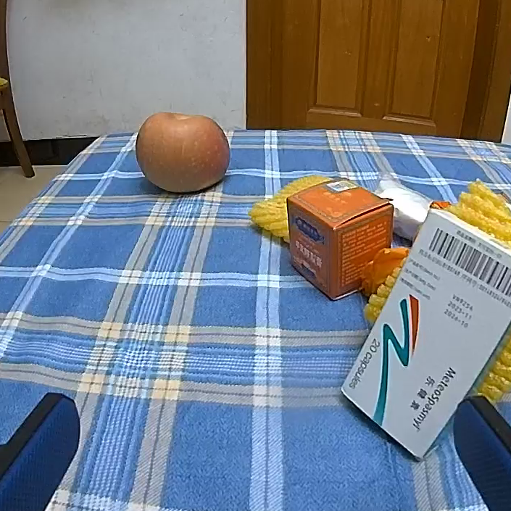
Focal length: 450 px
(1) Set the gripper width for the orange box: how wide is it, in millimetres? A rough figure will do.
Solution: 56 millimetres.
